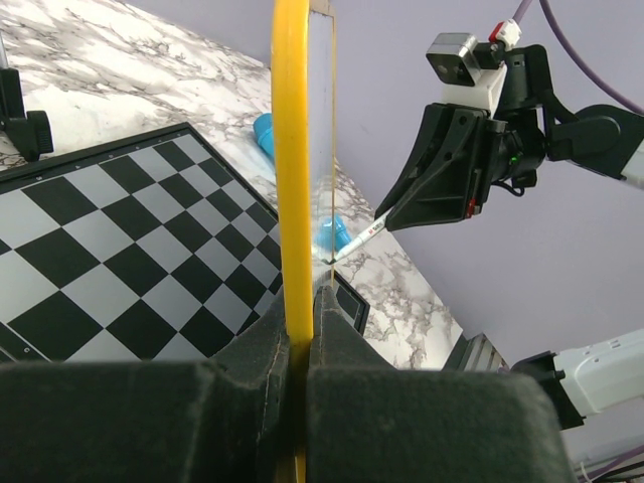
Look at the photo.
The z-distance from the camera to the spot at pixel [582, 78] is 25.1 inches.
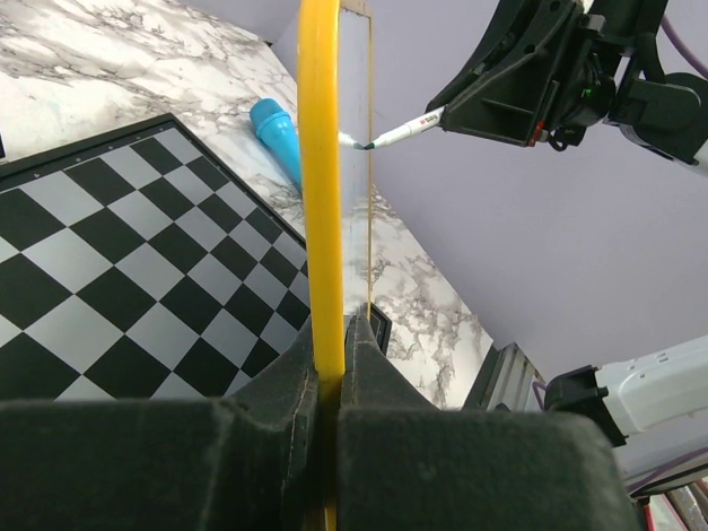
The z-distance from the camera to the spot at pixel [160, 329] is 11.0 inches.
